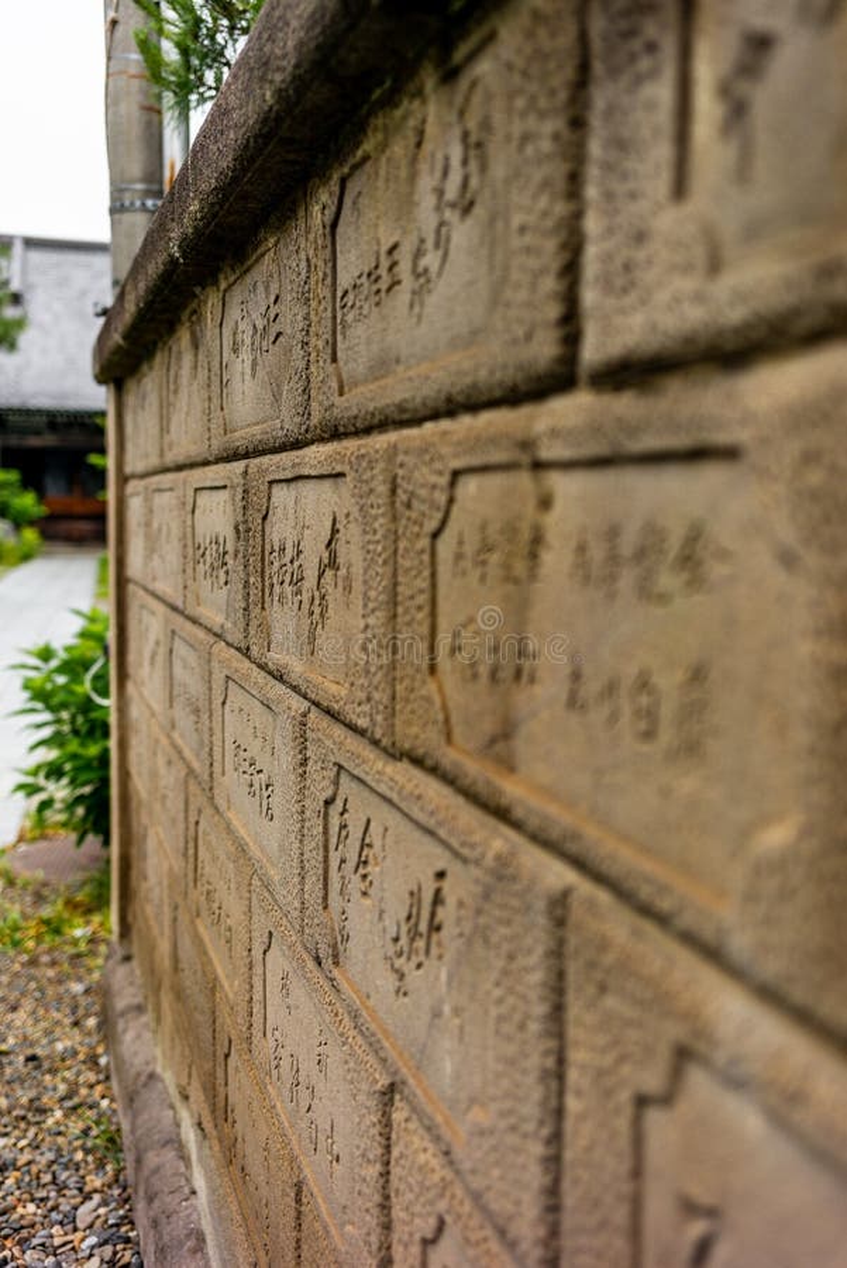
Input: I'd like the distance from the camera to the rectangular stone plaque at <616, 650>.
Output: I'd say 4ft.
